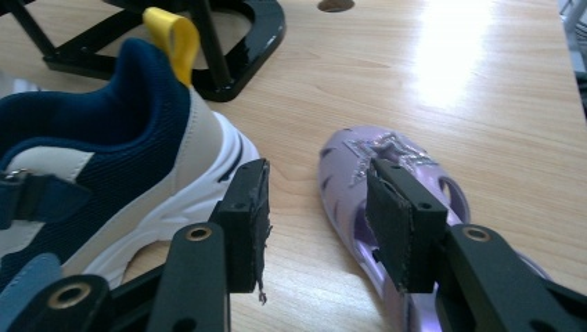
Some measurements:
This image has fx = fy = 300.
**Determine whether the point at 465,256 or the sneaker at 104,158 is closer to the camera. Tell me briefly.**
The point at 465,256 sits closer.

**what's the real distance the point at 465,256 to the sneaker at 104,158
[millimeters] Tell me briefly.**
Close to 139 millimetres.

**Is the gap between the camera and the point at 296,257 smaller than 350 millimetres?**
Yes.

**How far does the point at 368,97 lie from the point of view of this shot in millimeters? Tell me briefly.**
Estimated at 266 millimetres.

